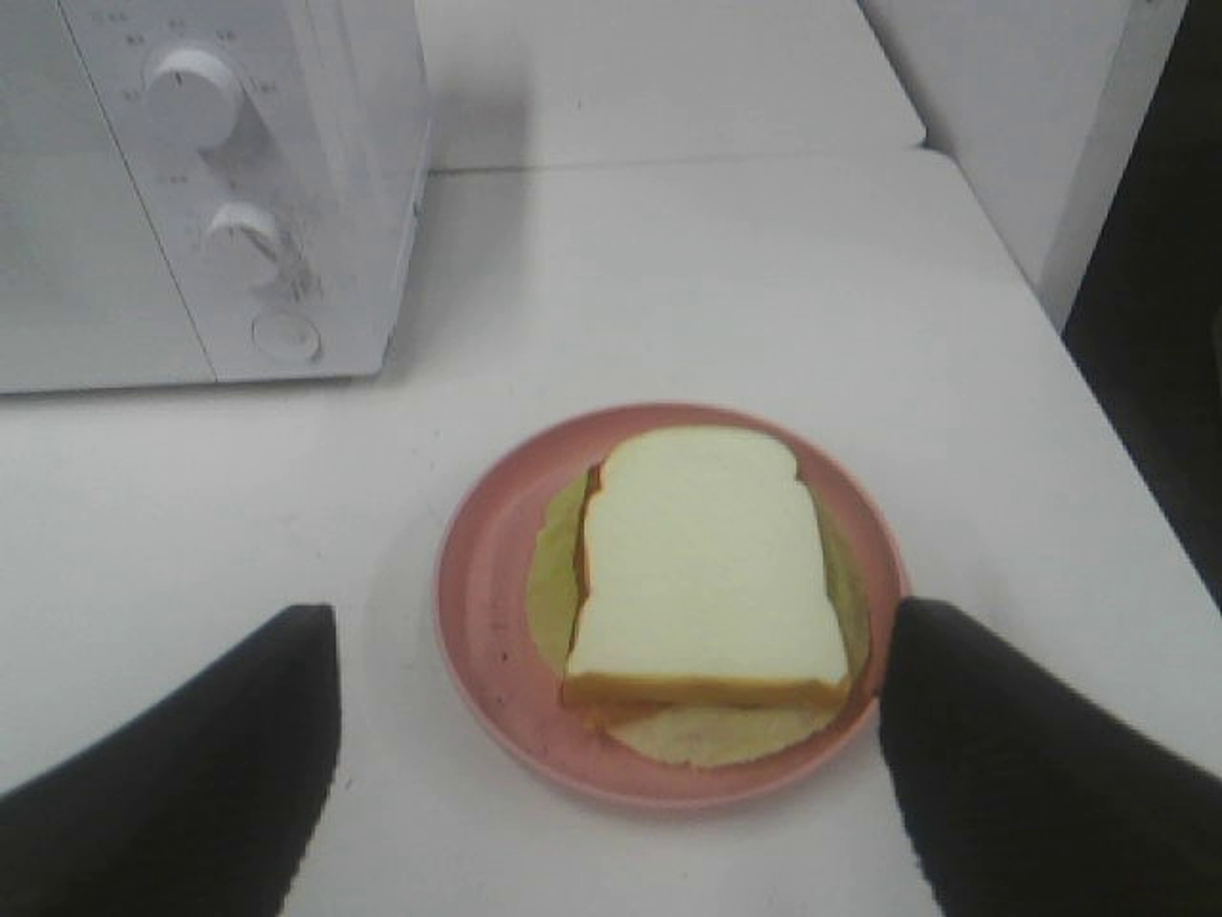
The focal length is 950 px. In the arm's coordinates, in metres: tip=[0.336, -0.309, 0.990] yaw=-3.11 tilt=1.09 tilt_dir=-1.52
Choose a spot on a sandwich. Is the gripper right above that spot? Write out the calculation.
Sandwich: at (705, 562)
Spot straight below the gripper: below the picture
Offset right in the picture ≈ 0.039 m
Offset up in the picture ≈ 0.164 m
Picture right, in the arm's axes = (cos(yaw), sin(yaw)) = (cos(-3.11), sin(-3.11)) = (-1.000, -0.032)
Picture up, in the arm's axes = (-sin(yaw), cos(yaw)) = (0.032, -1.000)
Move = offset right · picture right + offset up · picture up = 0.039 · (-1.000, -0.032) + 0.164 · (0.032, -1.000) = (-0.034, -0.165) m
Goal = tip + move = (0.336, -0.309) + (-0.034, -0.165) = (0.302, -0.474) m
Length of the move = √((-0.034)² + (-0.165)²) = 0.168 m
Lined up (within 0.02 m)? 0.168 ≥ 0.02, so no
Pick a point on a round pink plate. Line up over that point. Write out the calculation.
Round pink plate: at (476, 631)
Spot straight below the gripper: below the picture
Offset right in the picture ≈ -0.062 m
Offset up in the picture ≈ 0.159 m
Picture right, in the arm's axes = (cos(yaw), sin(yaw)) = (cos(-3.11), sin(-3.11)) = (-1.000, -0.032)
Picture up, in the arm's axes = (-sin(yaw), cos(yaw)) = (0.032, -1.000)
Move = offset right · picture right + offset up · picture up = -0.062 · (-1.000, -0.032) + 0.159 · (0.032, -1.000) = (0.067, -0.157) m
Goal = tip + move = (0.336, -0.309) + (0.067, -0.157) = (0.403, -0.466) m
Length of the move = √(0.067² + (-0.157)²) = 0.171 m
Lined up already (within 0.02 m)? 0.171 ≥ 0.02, so no
